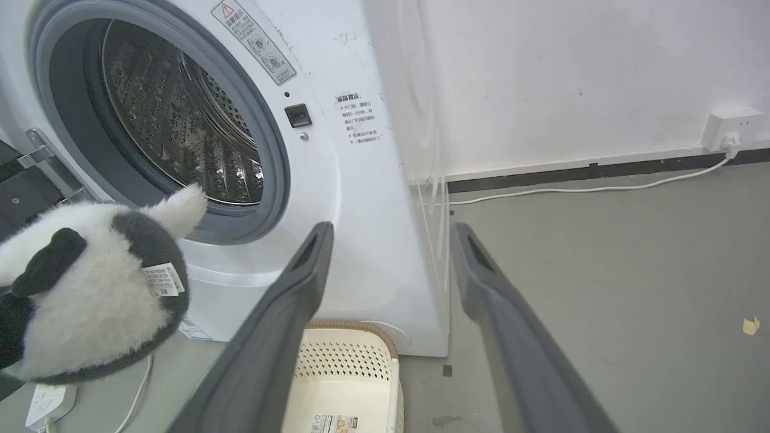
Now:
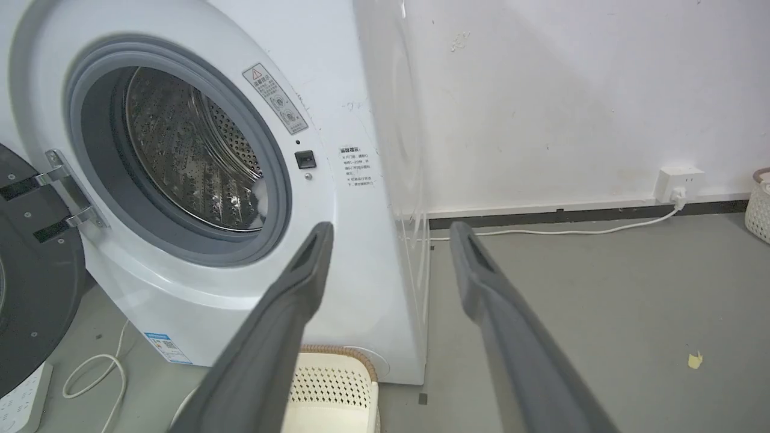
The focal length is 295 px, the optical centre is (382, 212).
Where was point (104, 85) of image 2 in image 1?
[70, 48]
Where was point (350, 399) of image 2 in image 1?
[371, 372]
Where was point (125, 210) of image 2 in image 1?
[118, 189]
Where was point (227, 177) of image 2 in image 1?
[230, 149]
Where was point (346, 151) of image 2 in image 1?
[344, 99]
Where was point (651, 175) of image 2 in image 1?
[699, 121]
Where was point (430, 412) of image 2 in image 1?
[455, 386]
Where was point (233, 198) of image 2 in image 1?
[239, 171]
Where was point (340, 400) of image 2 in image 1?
[361, 373]
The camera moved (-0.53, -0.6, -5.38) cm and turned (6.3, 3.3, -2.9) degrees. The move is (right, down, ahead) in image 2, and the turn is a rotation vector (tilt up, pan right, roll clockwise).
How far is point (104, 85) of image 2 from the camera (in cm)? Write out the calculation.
In image 1: (70, 48)
Lens distortion: too large to triangulate
Depth by eye ≈ 37.8 cm
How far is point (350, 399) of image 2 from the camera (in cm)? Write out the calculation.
In image 1: (371, 372)
Lens distortion: small
Without the rotation = (371, 372) rotated by (-6.3, -3.3, 2.9) degrees = (343, 416)
Parallax in y = 416 - 399 = 17 px
Pixels from centre = 416 - 212 = 204 px
Depth = (focal length · move down - pixels from centre · move ahead) / parallax = (295 · (-0.6) - 204 · (-5.38)) / 17 = (-177 - (-1097.52)) / 17 = 920.52 / 17 = 54.1 cm
